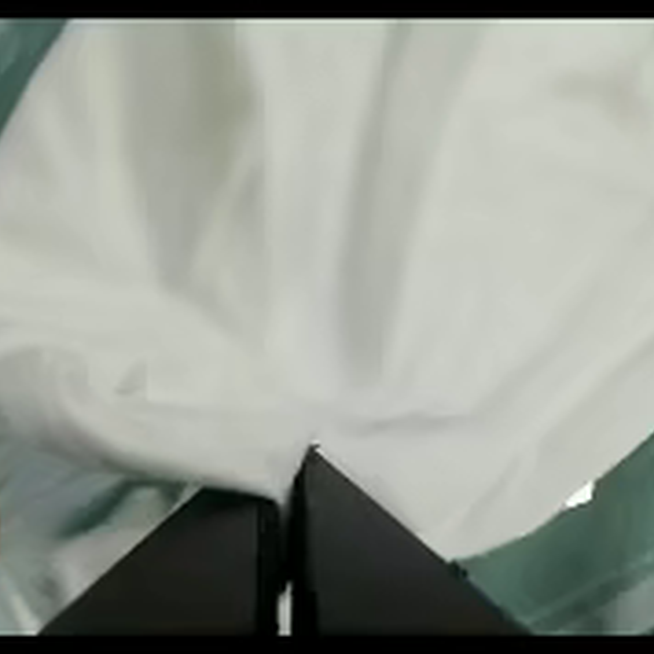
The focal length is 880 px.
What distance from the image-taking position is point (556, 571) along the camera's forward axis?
1.757 feet

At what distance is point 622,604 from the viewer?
2.064 ft

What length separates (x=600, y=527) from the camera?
0.573 m

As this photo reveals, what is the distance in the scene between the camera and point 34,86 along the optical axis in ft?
0.709

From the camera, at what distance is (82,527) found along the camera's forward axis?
0.875 ft

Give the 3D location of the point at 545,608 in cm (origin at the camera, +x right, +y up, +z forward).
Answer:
(13.2, -17.0, 53.4)

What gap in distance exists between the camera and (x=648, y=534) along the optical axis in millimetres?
642

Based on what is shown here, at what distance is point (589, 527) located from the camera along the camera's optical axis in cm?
55.9

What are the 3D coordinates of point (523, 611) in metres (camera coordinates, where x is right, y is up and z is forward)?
(0.113, -0.165, 0.511)

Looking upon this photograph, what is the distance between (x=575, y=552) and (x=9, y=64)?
45.5 centimetres

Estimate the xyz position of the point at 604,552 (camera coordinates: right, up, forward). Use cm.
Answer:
(18.2, -14.9, 58.5)

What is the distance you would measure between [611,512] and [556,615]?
7.9 cm

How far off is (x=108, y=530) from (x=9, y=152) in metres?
0.122

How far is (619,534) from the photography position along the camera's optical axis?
1.966 feet

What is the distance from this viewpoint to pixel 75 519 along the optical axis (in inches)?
10.41
